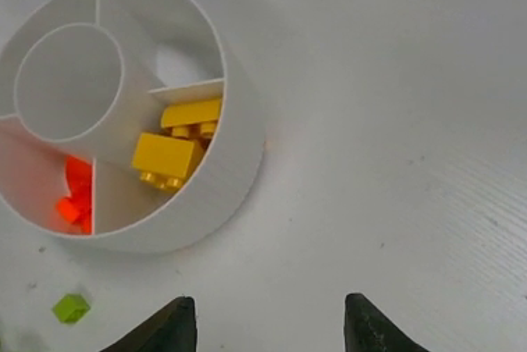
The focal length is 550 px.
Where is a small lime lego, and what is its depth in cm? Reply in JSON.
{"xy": [71, 308], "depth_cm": 35.6}
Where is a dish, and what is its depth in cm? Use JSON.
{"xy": [241, 164], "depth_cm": 29.9}
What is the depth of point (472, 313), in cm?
30.9
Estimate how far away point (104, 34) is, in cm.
25.8
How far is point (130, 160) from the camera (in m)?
0.285
